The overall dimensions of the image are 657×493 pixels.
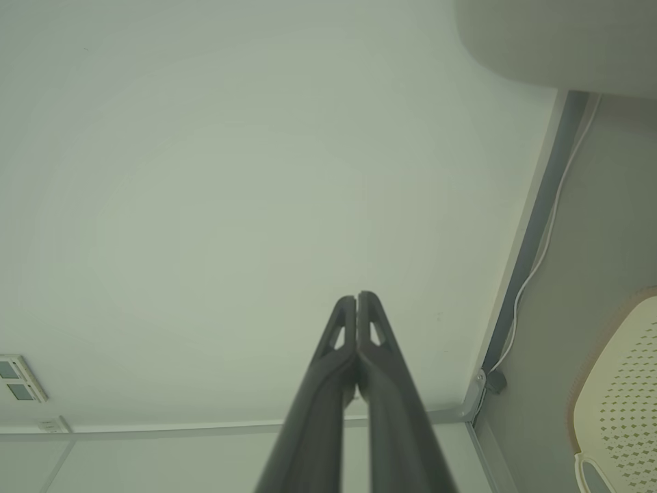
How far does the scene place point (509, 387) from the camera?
2.842ft

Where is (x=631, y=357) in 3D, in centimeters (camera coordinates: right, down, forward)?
(38.1, 13.9, 38.1)

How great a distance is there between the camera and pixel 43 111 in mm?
618

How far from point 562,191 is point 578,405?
463 mm

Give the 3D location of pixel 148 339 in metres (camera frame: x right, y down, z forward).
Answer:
(-0.443, 0.228, 0.838)

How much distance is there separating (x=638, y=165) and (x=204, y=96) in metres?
0.737

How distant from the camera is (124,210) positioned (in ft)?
2.294

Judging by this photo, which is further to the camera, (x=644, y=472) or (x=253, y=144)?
(x=253, y=144)

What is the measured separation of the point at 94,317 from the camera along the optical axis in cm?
80.8

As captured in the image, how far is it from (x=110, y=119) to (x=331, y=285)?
52.3 centimetres

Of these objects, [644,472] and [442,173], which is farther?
[442,173]

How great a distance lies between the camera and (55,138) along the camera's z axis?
63.8 centimetres

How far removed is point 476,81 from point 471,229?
298 mm

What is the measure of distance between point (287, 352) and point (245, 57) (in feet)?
2.144

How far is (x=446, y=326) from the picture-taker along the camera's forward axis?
2.814 feet

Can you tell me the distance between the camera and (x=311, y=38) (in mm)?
599

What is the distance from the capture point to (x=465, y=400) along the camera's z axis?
3.171ft

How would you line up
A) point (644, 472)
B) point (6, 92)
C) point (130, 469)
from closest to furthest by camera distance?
point (644, 472), point (6, 92), point (130, 469)

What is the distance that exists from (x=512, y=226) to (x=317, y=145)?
0.474 metres

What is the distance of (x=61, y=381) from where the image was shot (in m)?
0.892

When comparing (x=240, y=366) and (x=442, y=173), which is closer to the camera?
(x=442, y=173)

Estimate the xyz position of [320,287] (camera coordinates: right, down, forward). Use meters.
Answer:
(-0.022, 0.097, 0.796)

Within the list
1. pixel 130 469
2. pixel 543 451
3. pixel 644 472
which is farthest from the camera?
pixel 130 469
